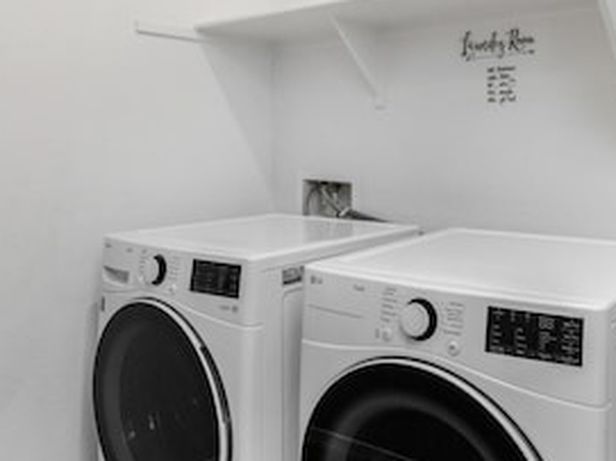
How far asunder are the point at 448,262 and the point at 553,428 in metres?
0.46

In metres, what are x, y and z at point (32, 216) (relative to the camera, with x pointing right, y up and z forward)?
(-0.72, 0.05, 1.99)

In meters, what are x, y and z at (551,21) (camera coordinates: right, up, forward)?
(0.66, 0.57, 1.71)

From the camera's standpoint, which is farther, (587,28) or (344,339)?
(587,28)

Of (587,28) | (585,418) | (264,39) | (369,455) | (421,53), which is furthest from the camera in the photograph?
(264,39)

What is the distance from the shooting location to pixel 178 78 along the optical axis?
225 cm

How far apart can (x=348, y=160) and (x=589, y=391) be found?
1.39 metres

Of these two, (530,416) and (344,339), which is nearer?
(530,416)

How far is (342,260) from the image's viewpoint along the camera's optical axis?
4.92 ft

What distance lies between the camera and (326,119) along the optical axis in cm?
236

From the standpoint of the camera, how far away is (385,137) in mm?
2174

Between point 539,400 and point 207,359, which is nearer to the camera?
point 539,400

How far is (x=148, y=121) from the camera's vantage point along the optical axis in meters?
2.19

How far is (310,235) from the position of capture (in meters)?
1.89

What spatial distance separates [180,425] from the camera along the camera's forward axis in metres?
1.78

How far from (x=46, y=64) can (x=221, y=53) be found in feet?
1.94

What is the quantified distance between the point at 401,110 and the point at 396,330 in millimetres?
1020

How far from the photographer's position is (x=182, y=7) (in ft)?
7.38

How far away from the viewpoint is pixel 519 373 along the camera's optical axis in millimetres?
1110

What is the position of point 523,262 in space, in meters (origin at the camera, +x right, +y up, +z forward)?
(0.48, -0.07, 1.44)

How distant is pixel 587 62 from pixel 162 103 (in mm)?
1316

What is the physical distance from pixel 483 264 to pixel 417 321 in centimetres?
27

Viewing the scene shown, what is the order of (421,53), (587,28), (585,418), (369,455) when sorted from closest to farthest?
(585,418)
(369,455)
(587,28)
(421,53)
